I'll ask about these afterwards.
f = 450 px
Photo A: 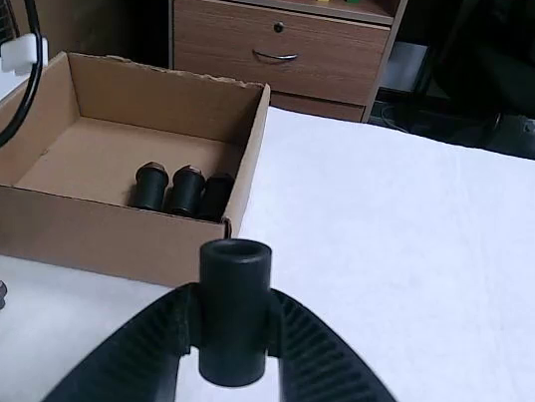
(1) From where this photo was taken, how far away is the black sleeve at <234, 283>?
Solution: Maybe 12.3cm.
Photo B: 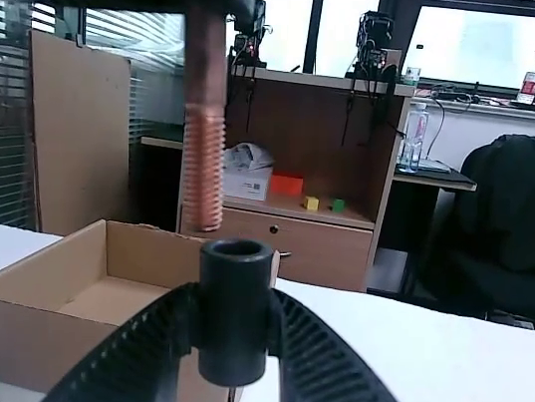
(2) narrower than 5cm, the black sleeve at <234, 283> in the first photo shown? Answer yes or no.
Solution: Yes.
